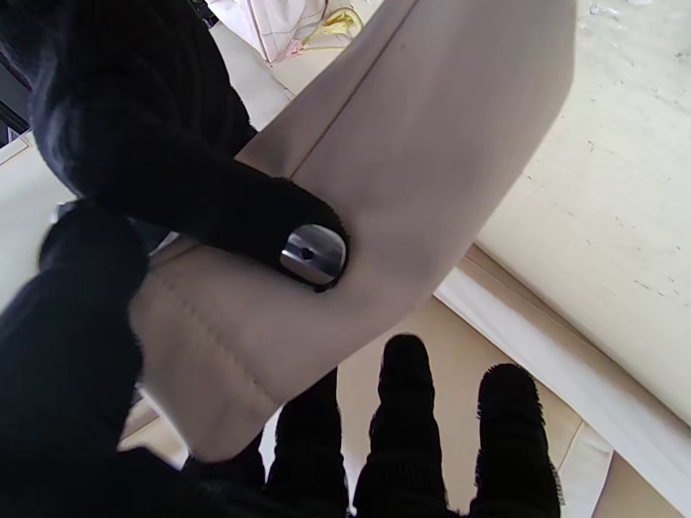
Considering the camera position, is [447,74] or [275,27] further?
[275,27]

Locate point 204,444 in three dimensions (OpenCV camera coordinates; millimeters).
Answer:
(-38, 50, 102)

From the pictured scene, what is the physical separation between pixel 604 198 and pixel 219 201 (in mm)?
303

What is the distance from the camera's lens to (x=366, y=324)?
11.6 cm

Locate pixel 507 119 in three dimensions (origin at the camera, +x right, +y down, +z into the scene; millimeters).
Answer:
(47, -41, 120)

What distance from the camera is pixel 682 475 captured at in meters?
0.365

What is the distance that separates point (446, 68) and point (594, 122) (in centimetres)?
20.3

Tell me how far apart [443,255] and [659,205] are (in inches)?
8.80

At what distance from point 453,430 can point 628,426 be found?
0.162 meters

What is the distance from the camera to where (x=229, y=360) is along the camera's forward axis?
0.106 m

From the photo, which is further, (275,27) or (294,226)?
(275,27)

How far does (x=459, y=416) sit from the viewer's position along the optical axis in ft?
1.375

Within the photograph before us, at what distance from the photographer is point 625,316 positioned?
368mm

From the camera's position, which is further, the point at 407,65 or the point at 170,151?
the point at 407,65

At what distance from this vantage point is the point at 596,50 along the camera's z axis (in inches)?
9.08

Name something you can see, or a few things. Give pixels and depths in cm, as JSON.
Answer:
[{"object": "pouch", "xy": [425, 179], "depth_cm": 11.8}]

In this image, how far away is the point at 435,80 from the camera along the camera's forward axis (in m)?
0.114

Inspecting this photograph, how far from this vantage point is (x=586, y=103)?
0.260 m
